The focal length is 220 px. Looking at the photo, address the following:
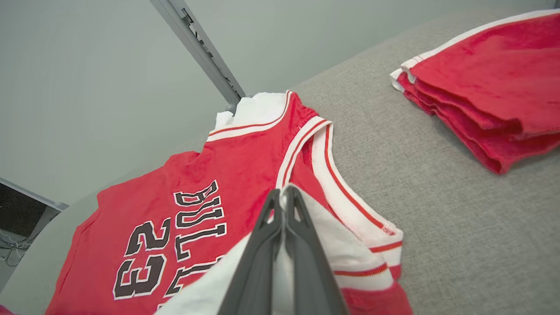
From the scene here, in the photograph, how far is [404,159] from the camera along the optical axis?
18.0cm

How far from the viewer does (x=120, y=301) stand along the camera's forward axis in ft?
0.702

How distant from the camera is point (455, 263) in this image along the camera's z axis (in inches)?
4.96

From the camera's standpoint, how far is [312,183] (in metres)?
0.196

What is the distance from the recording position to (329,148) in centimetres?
22.0

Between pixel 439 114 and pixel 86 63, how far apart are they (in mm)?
823

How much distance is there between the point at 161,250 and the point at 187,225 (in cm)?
4.0

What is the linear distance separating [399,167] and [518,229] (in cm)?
8.1

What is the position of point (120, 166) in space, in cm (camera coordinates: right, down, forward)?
(-64.7, -2.9, 86.3)

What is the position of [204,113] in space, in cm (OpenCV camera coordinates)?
(-25.1, -20.5, 72.2)

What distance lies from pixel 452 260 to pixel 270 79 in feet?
2.131

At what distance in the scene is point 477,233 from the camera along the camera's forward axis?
5.10 inches

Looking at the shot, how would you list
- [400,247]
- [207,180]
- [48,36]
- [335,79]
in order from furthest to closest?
[48,36]
[335,79]
[207,180]
[400,247]

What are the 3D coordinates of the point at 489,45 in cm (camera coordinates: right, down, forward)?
(17.7, -10.9, 17.2)

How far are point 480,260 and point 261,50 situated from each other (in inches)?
25.31

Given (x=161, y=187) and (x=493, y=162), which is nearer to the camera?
(x=493, y=162)

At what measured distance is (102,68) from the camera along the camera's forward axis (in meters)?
0.592

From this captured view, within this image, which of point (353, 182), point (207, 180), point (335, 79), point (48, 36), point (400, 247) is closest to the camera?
point (400, 247)

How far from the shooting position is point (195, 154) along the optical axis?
0.320 m

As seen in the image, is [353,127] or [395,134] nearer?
[395,134]

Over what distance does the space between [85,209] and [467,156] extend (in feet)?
2.047

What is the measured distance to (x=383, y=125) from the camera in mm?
212

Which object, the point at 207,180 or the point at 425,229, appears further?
the point at 207,180
